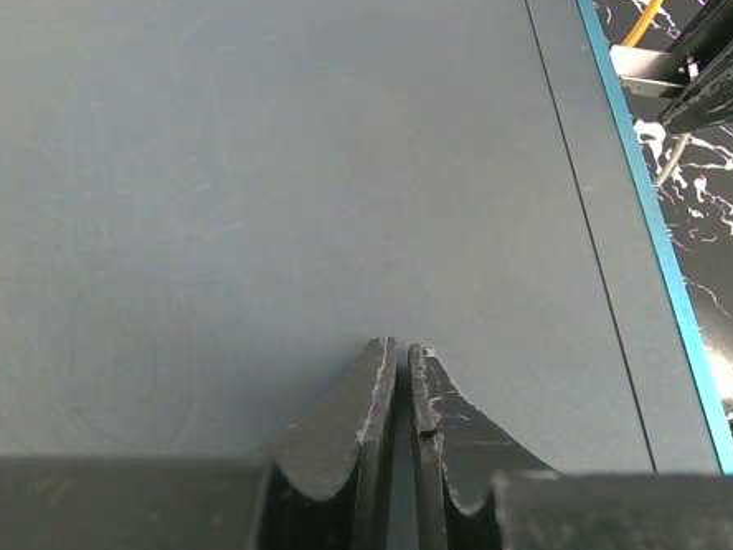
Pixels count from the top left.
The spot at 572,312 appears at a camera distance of 6 in.
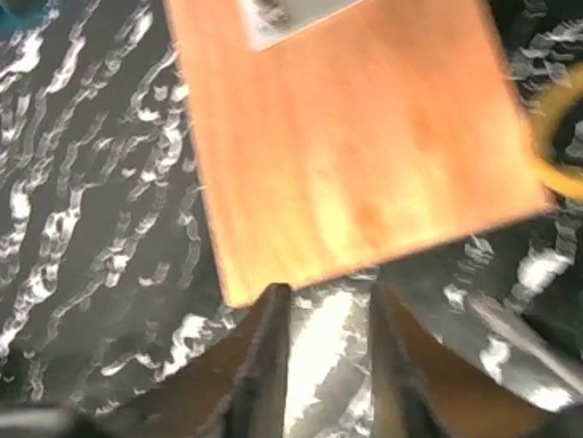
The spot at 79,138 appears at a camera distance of 21 in.
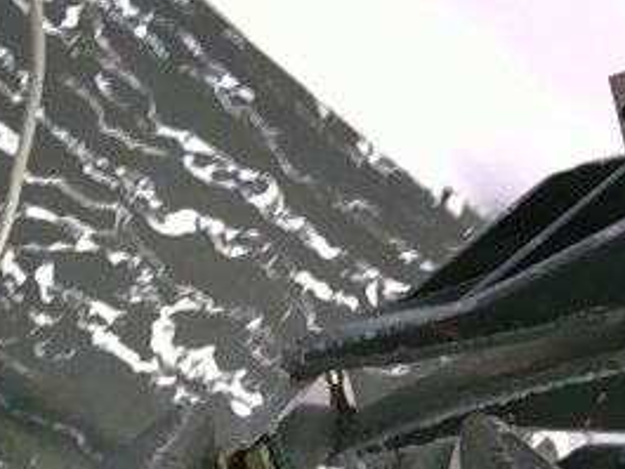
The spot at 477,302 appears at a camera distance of 6 in.
